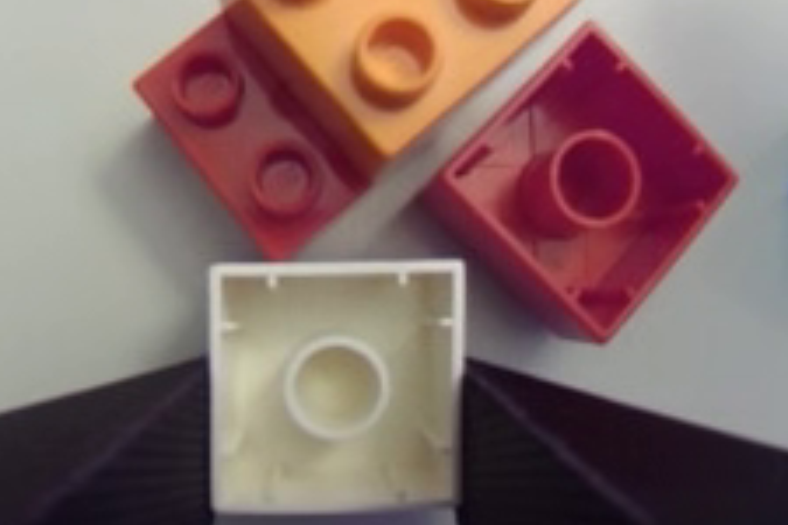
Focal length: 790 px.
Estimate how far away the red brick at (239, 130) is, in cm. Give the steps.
Real size ≈ 3.0 cm
Edges: (171, 52), (323, 227)
Size in the image = √((323 - 171)² + (227 - 52)²) = 232 px
Distance from the camera = focal length × real size / size in the image = 790 × 3.0 / 232 = 10.2 cm
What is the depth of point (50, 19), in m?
0.124
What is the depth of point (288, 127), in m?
0.103
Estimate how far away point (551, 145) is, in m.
0.110
